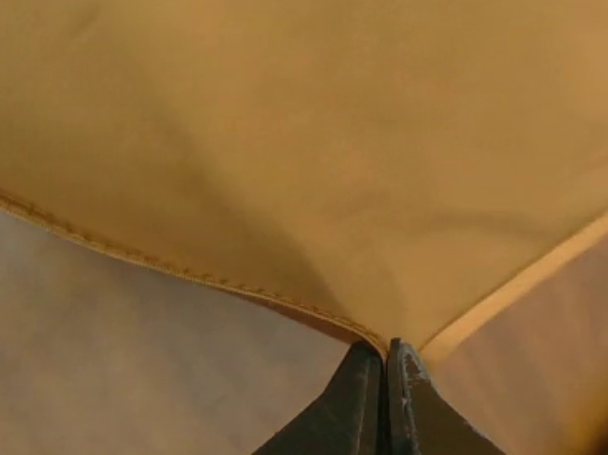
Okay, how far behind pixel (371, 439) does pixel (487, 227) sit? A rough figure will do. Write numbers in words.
twelve centimetres
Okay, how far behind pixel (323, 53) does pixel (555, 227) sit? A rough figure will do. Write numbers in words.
three centimetres
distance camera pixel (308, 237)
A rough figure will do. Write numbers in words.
nineteen centimetres
